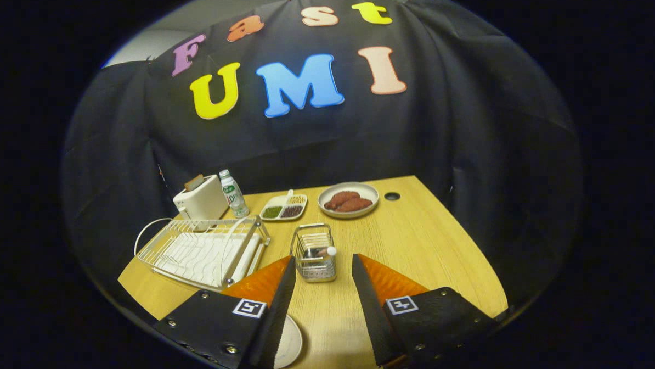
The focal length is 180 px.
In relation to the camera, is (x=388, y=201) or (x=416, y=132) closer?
(x=388, y=201)

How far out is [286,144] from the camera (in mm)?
756

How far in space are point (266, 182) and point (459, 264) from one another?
2.737ft

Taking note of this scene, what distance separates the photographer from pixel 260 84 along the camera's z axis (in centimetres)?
62.9

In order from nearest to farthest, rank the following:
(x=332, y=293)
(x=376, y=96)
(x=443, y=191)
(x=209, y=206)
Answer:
(x=332, y=293), (x=209, y=206), (x=376, y=96), (x=443, y=191)

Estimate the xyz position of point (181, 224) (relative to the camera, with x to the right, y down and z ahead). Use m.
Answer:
(-0.542, 0.169, 0.490)

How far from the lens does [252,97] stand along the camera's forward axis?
65.3 cm

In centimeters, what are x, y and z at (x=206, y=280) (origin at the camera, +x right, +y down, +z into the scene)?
(-28.9, 26.2, 29.4)

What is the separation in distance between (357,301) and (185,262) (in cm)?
47.9

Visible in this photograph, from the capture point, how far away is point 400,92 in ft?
2.059

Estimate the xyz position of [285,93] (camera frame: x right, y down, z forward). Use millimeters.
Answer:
(-175, -443, 653)

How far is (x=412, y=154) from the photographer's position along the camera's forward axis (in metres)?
0.751

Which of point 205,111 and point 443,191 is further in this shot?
point 443,191

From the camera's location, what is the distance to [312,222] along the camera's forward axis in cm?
51.8

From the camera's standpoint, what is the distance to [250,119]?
0.700 meters

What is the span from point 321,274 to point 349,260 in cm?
8.2

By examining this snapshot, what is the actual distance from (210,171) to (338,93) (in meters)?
0.754

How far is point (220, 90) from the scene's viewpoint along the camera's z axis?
62.1 cm

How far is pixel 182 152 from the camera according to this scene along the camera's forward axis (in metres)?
0.733

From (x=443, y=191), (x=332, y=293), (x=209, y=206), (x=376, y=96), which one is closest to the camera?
(x=332, y=293)

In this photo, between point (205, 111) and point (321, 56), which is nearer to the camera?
point (321, 56)

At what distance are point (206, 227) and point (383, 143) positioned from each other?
798 mm

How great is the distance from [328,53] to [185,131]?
0.826m
